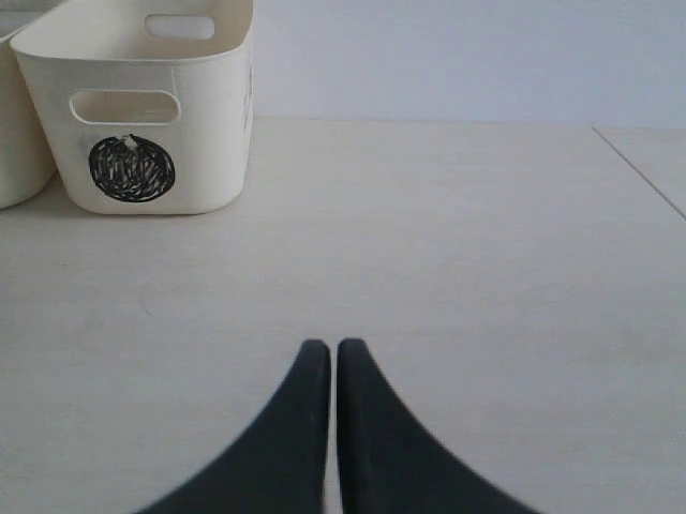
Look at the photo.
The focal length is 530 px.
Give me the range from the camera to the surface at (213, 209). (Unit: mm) The distance from the camera to the surface at (213, 209) is 483 mm.
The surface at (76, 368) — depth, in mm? From the lens, the surface at (76, 368) is about 334 mm away.
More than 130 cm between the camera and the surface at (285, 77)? nope
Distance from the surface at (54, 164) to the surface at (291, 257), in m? The surface at (291, 257) and the surface at (54, 164) are 0.259 m apart.
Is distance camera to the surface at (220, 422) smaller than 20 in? yep
